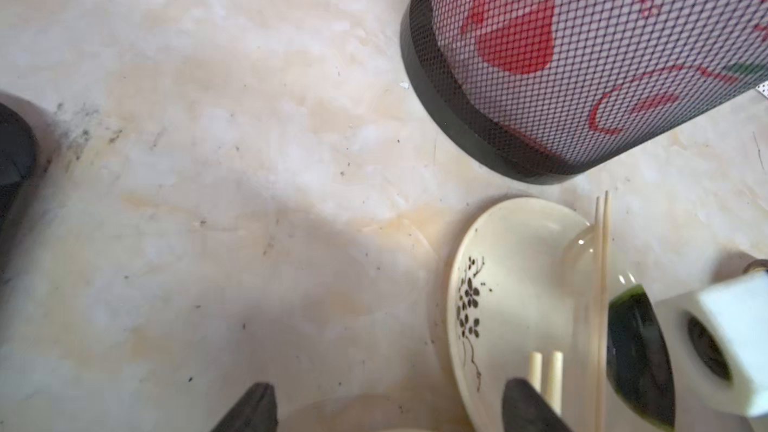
If the gripper moves 5 cm in the direction it points, is it still short of the white plate located at x=525, y=262, or not? Return a boolean. True
Quick one: is the white plate located at x=525, y=262 leftward of the tool tip? Return a boolean. False
